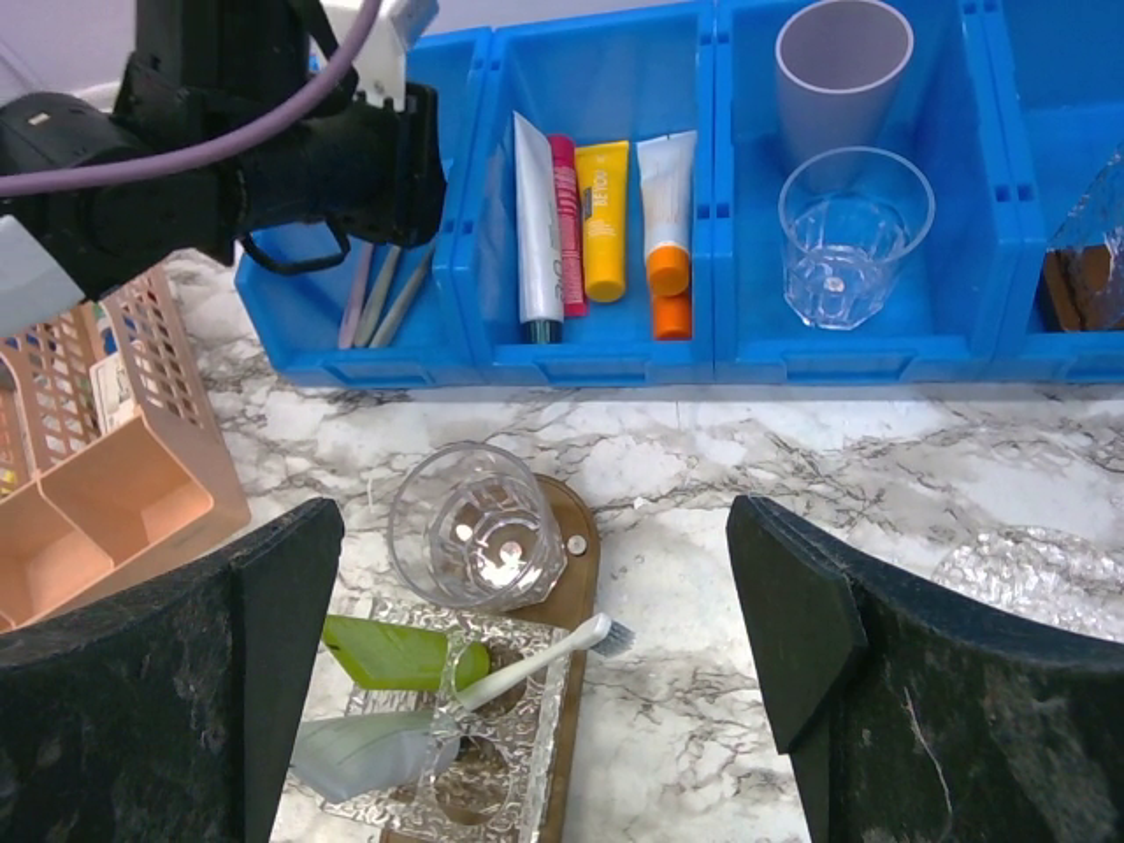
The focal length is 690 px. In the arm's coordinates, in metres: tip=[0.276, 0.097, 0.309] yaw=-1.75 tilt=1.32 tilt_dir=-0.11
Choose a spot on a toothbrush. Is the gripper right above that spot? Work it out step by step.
Toothbrush: at (603, 636)
Where the gripper would land: (663, 654)
Error right in the image: about -0.006 m
Error up in the image: about -0.010 m, ignoring height (the point only appears above the landing spot because of the viewpoint)
Image right, in the arm's axes = (cos(yaw), sin(yaw)) = (cos(-1.75), sin(-1.75)) = (-0.178, -0.984)
Image up, in the arm's axes = (-sin(yaw), cos(yaw)) = (0.984, -0.178)
Move = error right * image right + error up * image up = -0.006 * (-0.178, -0.984) + (-0.010) * (0.984, -0.178) = (-0.009, 0.008) m
Goal = tip + move = (0.276, 0.097) + (-0.009, 0.008) = (0.267, 0.105) m
Length of the move = sqrt((-0.009)^2 + 0.008^2) = 0.012 m
Lined up (within 0.02 m)? 0.012 < 0.02, so yes
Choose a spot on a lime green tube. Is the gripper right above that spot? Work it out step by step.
Lime green tube: at (389, 657)
Where the gripper would land: (663, 654)
Error right in the image: about -0.102 m
Error up in the image: about -0.012 m
Image right, in the arm's axes = (cos(yaw), sin(yaw)) = (cos(-1.75), sin(-1.75)) = (-0.178, -0.984)
Image up, in the arm's axes = (-sin(yaw), cos(yaw)) = (0.984, -0.178)
Move = error right * image right + error up * image up = -0.102 * (-0.178, -0.984) + (-0.012) * (0.984, -0.178) = (0.006, 0.103) m
Goal = tip + move = (0.276, 0.097) + (0.006, 0.103) = (0.282, 0.200) m
Length of the move = sqrt(0.006^2 + 0.103^2) = 0.103 m
Lined up (within 0.02 m)? 0.103 >= 0.02, so no
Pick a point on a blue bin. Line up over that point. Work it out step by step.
Blue bin: at (961, 255)
Where the gripper would land: (663, 654)
Error right in the image: about 0.193 m
Error up in the image: about 0.205 m
Image right, in the arm's axes = (cos(yaw), sin(yaw)) = (cos(-1.75), sin(-1.75)) = (-0.178, -0.984)
Image up, in the arm's axes = (-sin(yaw), cos(yaw)) = (0.984, -0.178)
Move = error right * image right + error up * image up = 0.193 * (-0.178, -0.984) + 0.205 * (0.984, -0.178) = (0.167, -0.226) m
Goal = tip + move = (0.276, 0.097) + (0.167, -0.226) = (0.443, -0.129) m
Length of the move = sqrt(0.167^2 + (-0.226)^2) = 0.281 m
Lined up already (within 0.02 m)? 0.281 >= 0.02, so no
